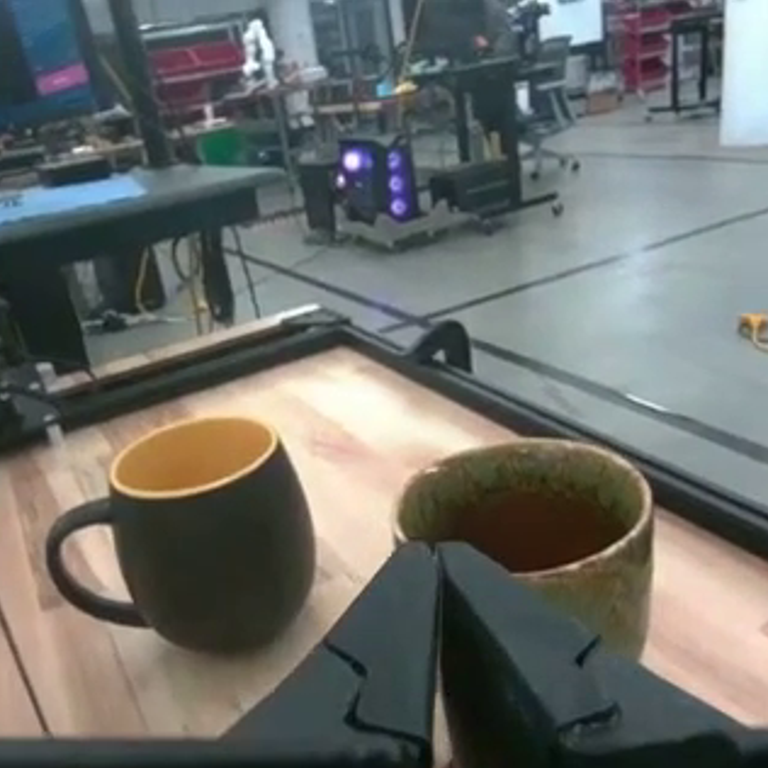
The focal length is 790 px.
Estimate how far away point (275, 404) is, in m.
0.74
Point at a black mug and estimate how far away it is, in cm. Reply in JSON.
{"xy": [202, 511], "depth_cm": 37.0}
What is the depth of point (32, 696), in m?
0.42
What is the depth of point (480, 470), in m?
0.35
